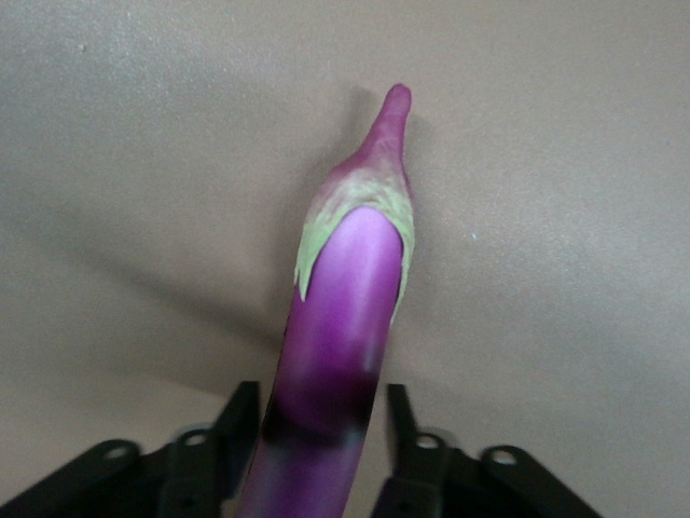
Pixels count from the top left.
<question>i need the depth for the long purple eggplant at [345, 291]
Roughly is fine. Reply in plain English.</question>
<answer>I'd estimate 13 cm.</answer>
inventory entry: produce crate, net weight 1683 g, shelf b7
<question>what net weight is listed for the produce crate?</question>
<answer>the crate's net weight is listed as 1683 g.</answer>
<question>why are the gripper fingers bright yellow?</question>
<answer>they aren't yellow, the gripper fingers are black.</answer>
<question>which one closer to camera, the spot at [395, 237] or the spot at [12, 160]? Reply in plain English.</question>
<answer>The spot at [395, 237], it seems.</answer>
<question>how about the spot at [404, 304], is it farther than 9 cm from the camera
Reply YES or NO.</question>
<answer>YES</answer>
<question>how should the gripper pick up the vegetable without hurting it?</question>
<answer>close the fingers gently around its body and don't squeeze too hard, since the skin can bruise.</answer>
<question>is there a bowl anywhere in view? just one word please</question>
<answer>no</answer>
<question>Tell me the distance from the viewpoint to the spot at [456, 486]. Roughly is fine. Reply in plain English.</question>
<answer>10 cm, roughly.</answer>
